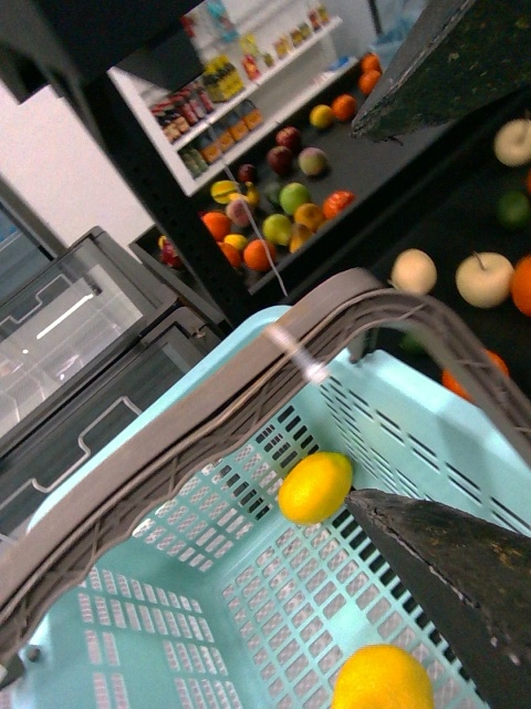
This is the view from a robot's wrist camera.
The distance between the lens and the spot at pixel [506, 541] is 8 centimeters.
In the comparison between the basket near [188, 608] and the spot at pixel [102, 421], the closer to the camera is the basket near [188, 608].
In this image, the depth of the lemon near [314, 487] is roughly 41 centimeters.
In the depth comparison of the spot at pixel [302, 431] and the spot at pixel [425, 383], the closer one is the spot at pixel [425, 383].
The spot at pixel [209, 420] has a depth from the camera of 16 centimeters.
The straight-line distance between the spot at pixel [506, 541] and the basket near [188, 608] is 40 centimeters.
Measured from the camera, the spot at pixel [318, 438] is 44 centimeters away.
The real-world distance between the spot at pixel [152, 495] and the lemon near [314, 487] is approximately 28 centimeters.
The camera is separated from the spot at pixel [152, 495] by 15 centimeters.
